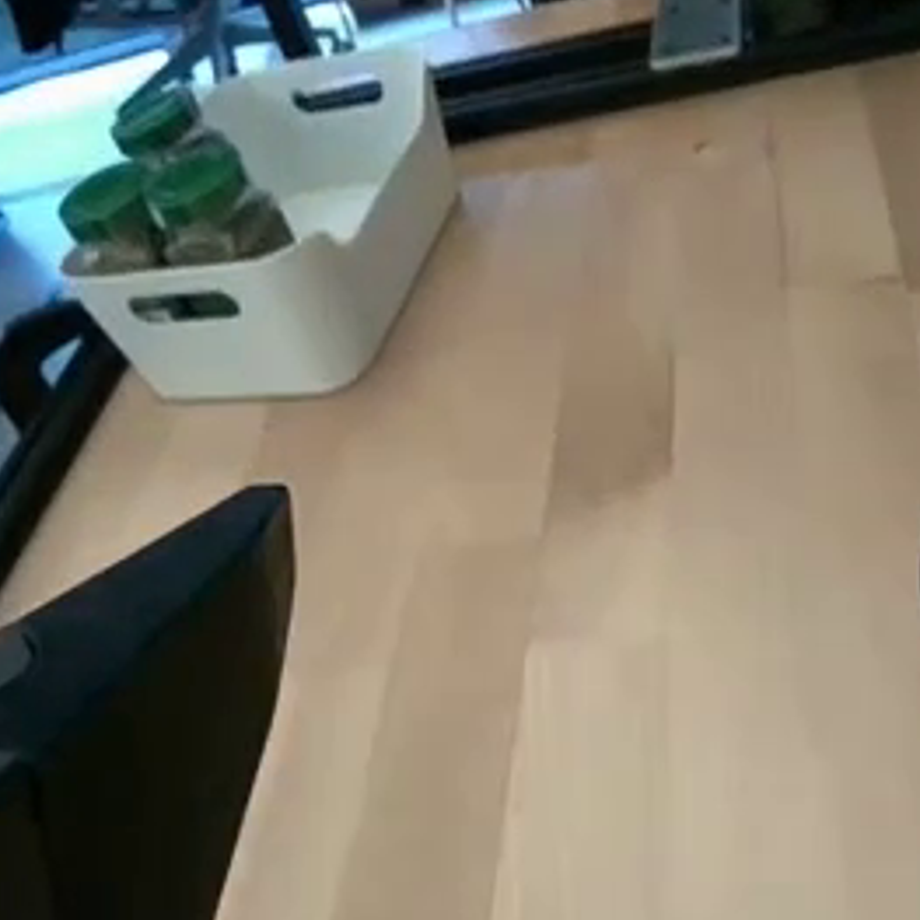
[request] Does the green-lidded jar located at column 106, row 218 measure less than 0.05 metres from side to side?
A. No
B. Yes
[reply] B.
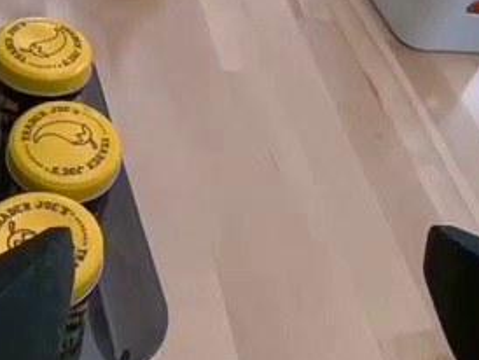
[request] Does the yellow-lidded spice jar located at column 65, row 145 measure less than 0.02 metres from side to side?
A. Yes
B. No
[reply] B.
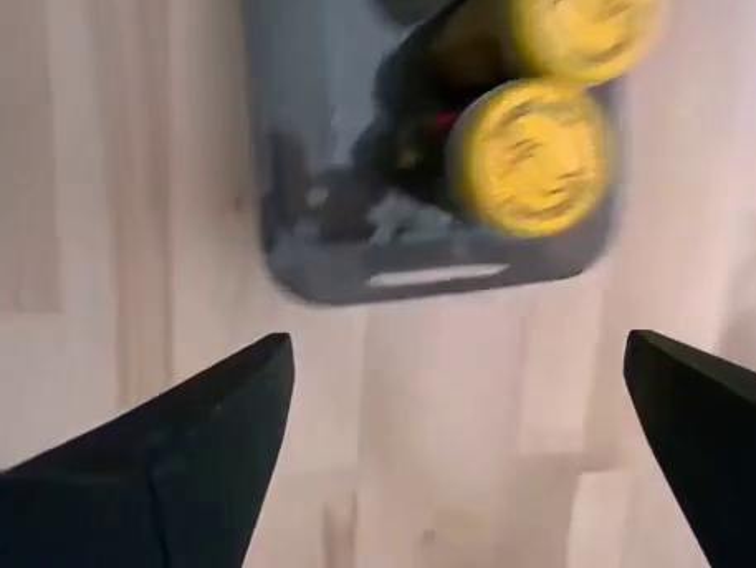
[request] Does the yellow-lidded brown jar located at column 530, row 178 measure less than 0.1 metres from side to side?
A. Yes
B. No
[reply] A.
